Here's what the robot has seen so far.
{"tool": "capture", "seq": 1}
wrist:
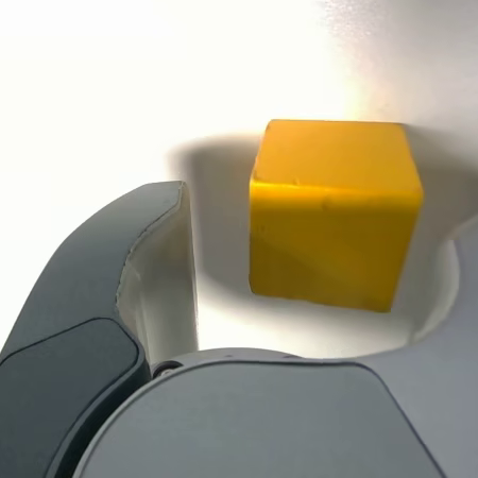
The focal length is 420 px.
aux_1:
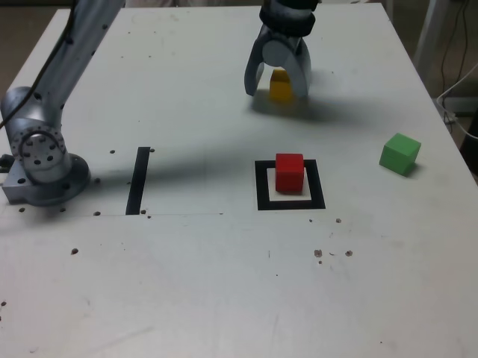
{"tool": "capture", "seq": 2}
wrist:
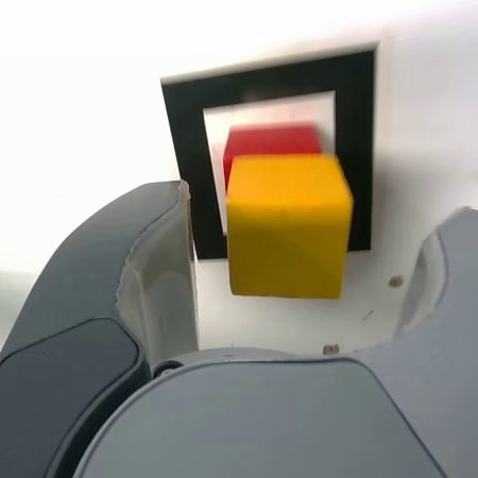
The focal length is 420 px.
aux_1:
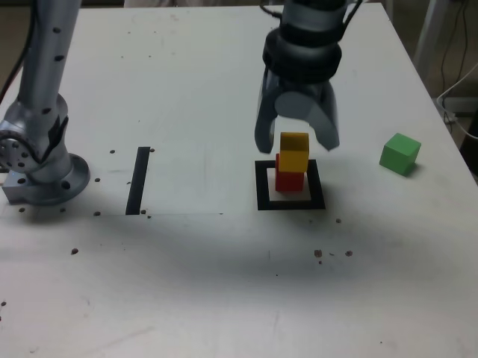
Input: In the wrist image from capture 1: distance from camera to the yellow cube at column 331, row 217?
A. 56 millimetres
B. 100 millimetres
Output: B
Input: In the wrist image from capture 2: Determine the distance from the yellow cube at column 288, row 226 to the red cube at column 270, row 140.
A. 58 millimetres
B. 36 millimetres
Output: A
